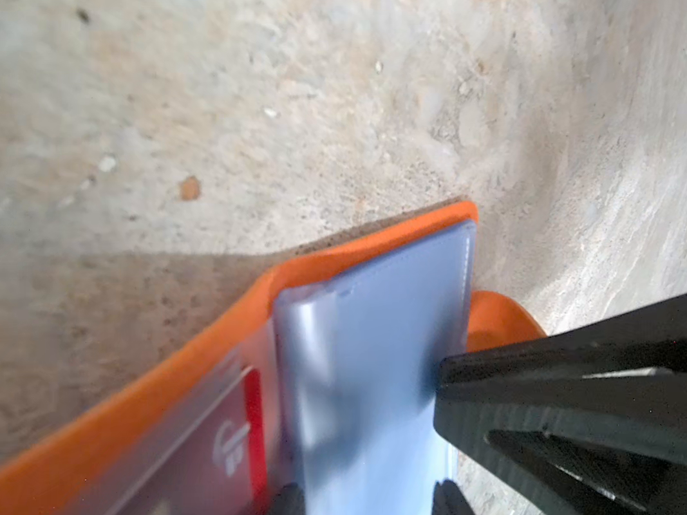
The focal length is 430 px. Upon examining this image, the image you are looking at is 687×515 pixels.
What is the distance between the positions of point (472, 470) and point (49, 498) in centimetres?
16.4

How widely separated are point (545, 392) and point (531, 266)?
0.08m

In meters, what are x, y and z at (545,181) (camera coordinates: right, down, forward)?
(0.078, -0.027, 0.161)

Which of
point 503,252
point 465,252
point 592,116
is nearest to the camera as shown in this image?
point 465,252

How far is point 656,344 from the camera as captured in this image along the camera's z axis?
103 mm

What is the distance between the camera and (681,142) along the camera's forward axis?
0.30 m

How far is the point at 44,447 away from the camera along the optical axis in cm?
6.6

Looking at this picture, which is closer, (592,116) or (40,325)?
(40,325)

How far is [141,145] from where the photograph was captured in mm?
65

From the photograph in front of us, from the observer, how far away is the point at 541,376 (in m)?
0.11

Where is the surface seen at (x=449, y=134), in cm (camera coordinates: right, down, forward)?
(2.8, -3.0, 11.4)

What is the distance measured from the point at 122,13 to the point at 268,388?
6.2cm

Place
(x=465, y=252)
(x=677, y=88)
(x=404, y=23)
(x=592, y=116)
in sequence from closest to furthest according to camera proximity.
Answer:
(x=404, y=23), (x=465, y=252), (x=592, y=116), (x=677, y=88)

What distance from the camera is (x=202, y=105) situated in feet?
0.23

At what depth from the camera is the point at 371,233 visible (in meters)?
0.10

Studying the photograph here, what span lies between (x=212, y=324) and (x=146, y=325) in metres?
0.01

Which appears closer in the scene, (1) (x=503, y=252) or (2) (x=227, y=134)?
(2) (x=227, y=134)

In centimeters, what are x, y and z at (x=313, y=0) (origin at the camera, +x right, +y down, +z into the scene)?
(-0.5, -4.3, 7.8)

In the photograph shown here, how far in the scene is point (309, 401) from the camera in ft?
0.30

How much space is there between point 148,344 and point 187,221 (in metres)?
0.02

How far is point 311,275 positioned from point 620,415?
0.07 meters

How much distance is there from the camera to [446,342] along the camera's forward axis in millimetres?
128

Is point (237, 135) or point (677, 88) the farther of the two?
point (677, 88)
